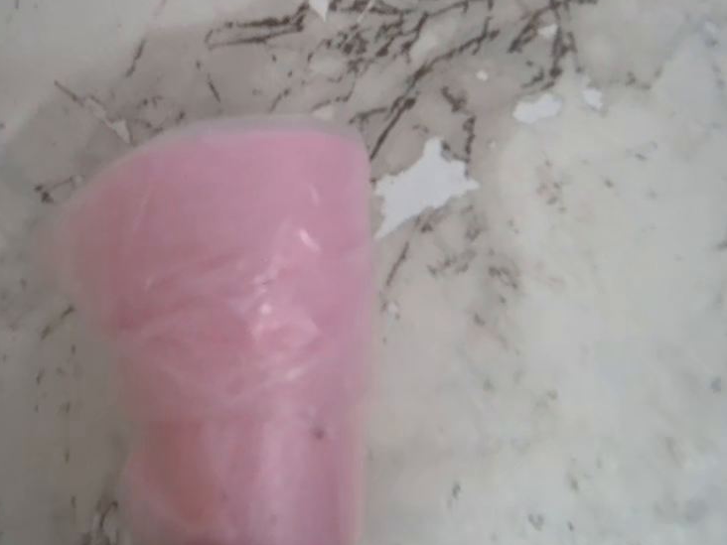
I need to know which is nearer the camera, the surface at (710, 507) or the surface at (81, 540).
surface at (81, 540)
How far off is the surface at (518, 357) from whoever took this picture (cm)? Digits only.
13.9
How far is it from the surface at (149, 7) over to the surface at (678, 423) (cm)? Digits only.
13.1
